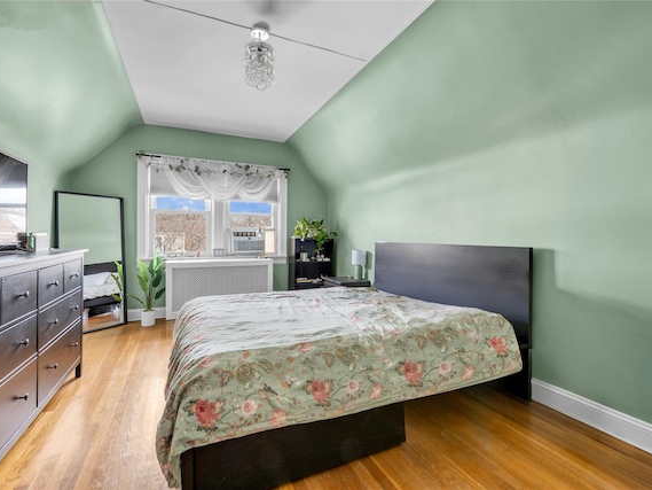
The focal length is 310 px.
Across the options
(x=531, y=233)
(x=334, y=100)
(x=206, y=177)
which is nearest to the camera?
(x=531, y=233)

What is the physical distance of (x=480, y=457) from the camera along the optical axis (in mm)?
1658

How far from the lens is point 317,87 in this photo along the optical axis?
3.12 meters

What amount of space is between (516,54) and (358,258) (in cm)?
270

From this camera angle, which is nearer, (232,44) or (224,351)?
(224,351)

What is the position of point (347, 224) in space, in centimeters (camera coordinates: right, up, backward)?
(32, 32, -475)

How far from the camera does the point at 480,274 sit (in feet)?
8.38

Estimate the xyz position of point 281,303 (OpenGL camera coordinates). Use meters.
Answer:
(-0.37, -0.47, -2.47)

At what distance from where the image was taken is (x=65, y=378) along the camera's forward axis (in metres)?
2.17

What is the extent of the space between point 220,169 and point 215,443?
3.86 m

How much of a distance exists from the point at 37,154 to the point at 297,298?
2.77m

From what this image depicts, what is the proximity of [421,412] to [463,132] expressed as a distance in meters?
2.21

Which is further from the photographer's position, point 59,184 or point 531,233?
point 59,184

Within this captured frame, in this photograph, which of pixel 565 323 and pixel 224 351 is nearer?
pixel 224 351

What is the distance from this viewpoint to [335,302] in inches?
103

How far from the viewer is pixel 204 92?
318 centimetres

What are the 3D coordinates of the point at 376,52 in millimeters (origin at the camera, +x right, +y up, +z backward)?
(404, 1568, -2539)

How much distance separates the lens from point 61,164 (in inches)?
128

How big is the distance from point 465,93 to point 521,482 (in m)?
2.44

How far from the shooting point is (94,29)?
2.10 meters

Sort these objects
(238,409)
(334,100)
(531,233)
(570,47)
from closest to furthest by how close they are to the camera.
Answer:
(238,409) → (570,47) → (531,233) → (334,100)

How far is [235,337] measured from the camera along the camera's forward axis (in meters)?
1.62

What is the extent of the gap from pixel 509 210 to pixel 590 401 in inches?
52.3
